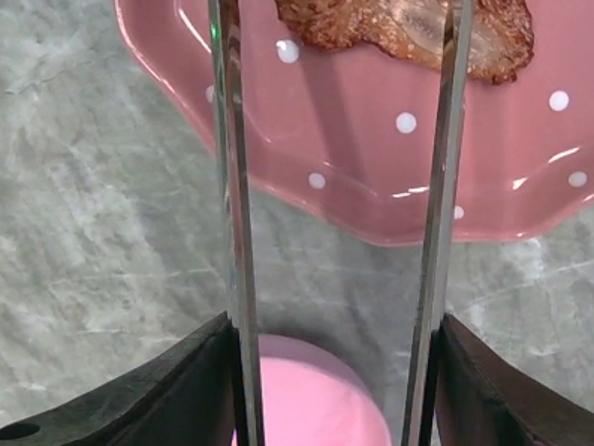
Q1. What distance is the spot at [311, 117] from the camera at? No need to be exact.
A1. 19 centimetres

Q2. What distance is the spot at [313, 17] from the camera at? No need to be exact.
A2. 18 centimetres

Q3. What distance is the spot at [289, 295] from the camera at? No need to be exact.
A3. 23 centimetres

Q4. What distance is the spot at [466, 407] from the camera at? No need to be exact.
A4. 10 centimetres

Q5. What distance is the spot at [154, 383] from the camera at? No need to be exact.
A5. 10 centimetres

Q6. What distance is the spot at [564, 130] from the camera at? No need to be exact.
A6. 19 centimetres

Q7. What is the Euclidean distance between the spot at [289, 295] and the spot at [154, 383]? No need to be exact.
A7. 13 centimetres

